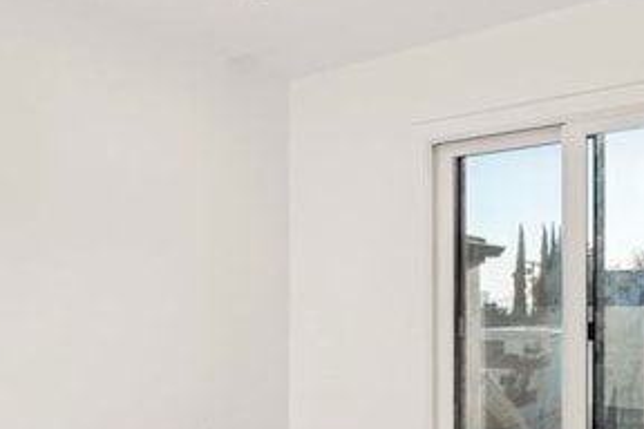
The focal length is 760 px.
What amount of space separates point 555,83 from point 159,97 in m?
2.00

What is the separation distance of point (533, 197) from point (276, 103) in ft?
5.55

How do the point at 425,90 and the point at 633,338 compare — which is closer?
the point at 633,338

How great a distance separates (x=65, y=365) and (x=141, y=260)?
70cm

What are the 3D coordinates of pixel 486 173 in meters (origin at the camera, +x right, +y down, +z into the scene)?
(0.88, -0.21, 4.26)

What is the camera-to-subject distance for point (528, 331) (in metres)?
4.03

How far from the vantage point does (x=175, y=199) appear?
4086mm

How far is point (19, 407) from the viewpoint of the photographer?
3207mm

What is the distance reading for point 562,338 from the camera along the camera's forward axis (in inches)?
151

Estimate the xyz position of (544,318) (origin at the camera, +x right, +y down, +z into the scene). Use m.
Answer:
(1.13, 0.55, 3.98)

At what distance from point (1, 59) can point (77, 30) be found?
1.52ft

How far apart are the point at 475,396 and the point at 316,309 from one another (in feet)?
3.55

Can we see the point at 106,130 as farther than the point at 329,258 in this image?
No

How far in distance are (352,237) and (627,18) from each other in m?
1.80

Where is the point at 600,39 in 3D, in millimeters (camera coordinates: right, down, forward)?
(1280, -801, 3763)

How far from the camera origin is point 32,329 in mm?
3307

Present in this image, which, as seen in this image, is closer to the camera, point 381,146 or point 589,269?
point 589,269

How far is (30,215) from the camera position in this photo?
3347 mm

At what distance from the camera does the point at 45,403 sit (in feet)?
10.9

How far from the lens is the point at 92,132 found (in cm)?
368

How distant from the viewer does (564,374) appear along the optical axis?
3784 mm
